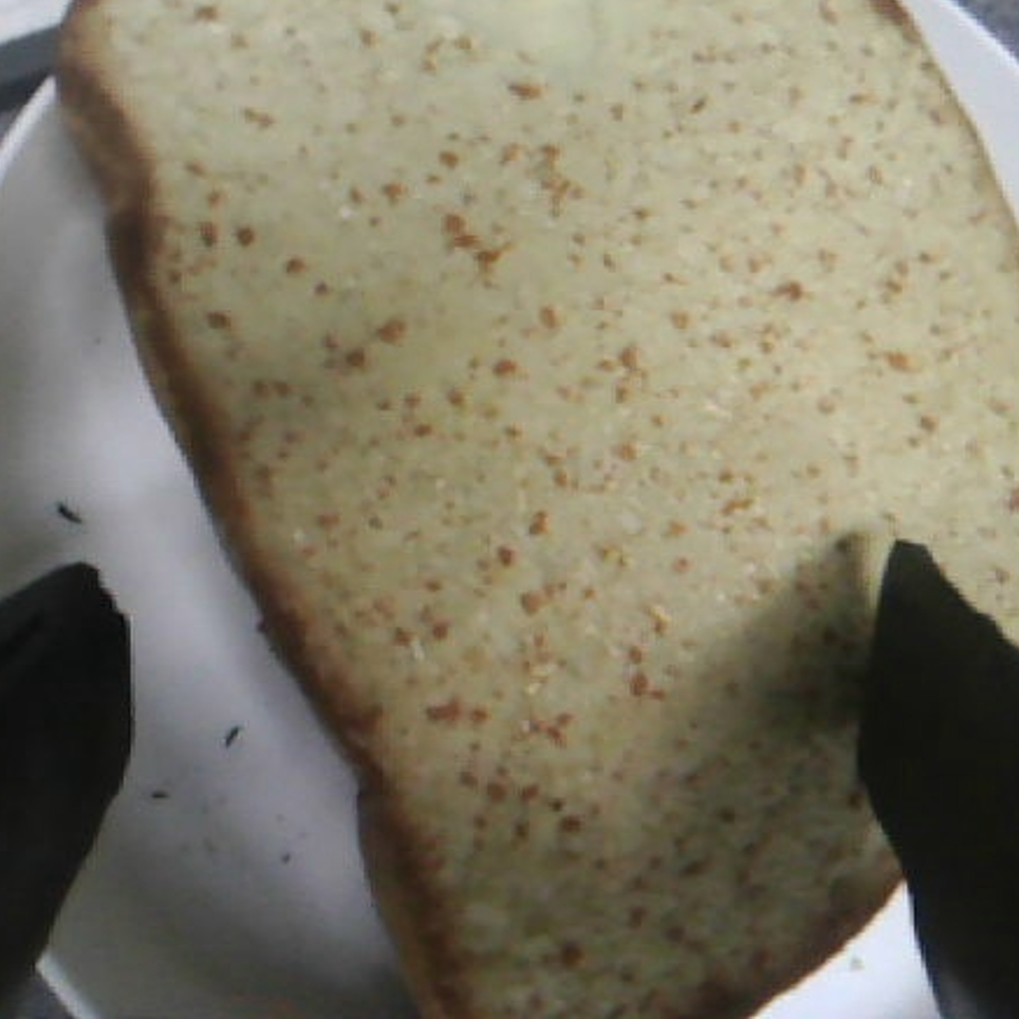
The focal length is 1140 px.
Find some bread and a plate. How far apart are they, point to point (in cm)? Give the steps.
Bread: pixel (572, 262), depth ≈ 12.5 cm
Plate: pixel (220, 903), depth ≈ 13.5 cm
Gap across the image ≈ 8.5 cm
Depth gap = 13.5 - 12.5 = 1.0 cm
Straight-line distance = sqrt(gap across the image^2 + depth gap^2) = sqrt(8.5^2 + 1.0^2) = 8.6 cm
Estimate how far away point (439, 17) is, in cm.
12.5
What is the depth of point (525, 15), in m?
0.127
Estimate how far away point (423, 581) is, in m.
0.117
